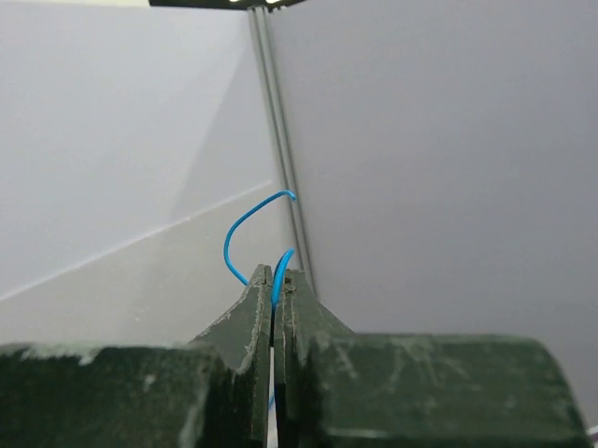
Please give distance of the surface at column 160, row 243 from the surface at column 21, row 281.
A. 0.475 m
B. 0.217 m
B.
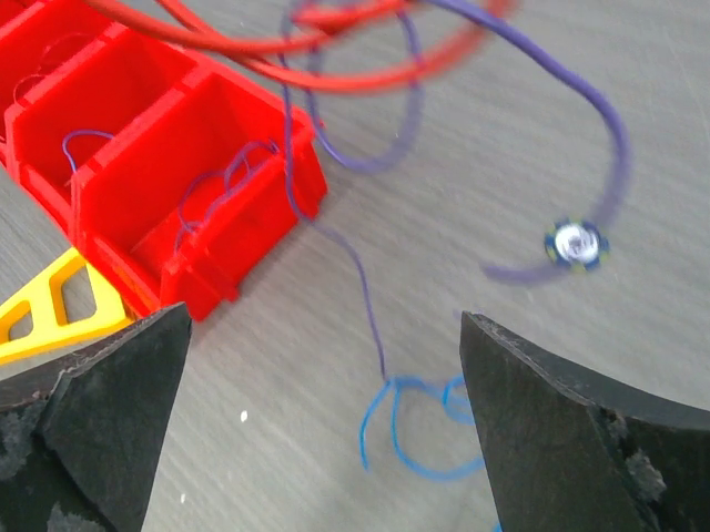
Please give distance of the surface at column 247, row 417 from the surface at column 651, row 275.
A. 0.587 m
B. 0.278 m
B.
